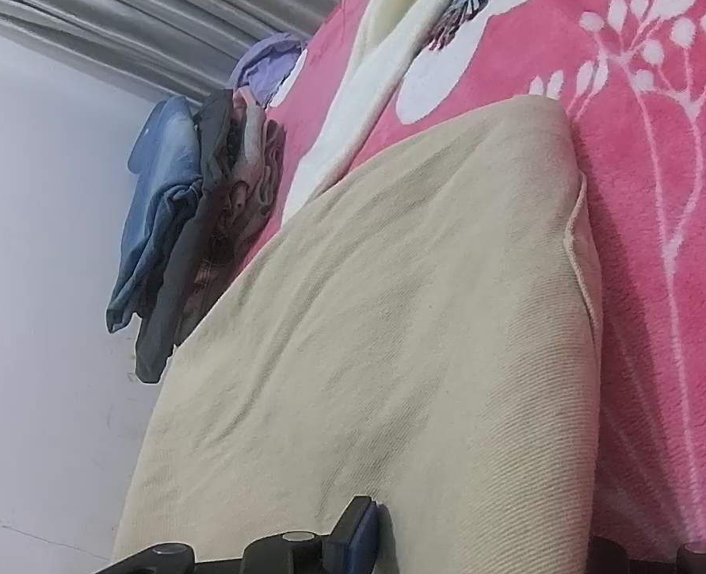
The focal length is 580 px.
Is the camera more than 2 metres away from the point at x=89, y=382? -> No.
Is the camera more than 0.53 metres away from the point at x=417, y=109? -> No.
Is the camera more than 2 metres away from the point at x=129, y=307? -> No.
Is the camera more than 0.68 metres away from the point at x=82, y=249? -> Yes.
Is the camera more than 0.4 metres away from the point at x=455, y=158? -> No.
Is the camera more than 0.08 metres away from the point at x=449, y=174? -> Yes.
